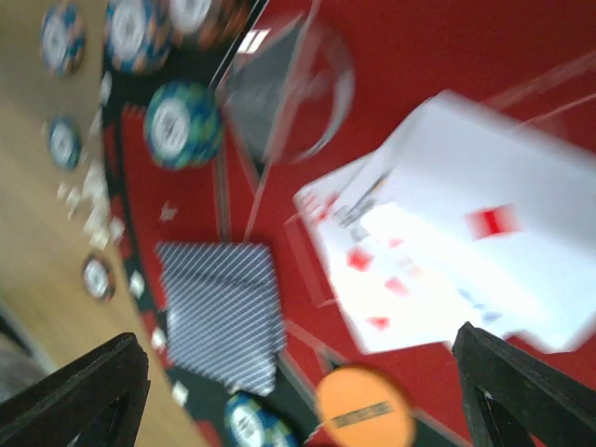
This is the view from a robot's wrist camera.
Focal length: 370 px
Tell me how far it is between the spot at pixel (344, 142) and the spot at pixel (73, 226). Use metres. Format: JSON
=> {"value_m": 0.248}
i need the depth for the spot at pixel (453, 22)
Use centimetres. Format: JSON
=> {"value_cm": 12.9}
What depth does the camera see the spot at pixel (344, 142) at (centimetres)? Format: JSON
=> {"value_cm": 15.9}
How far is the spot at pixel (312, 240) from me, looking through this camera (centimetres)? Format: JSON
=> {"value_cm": 17.7}
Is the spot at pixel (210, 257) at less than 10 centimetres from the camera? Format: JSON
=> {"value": false}
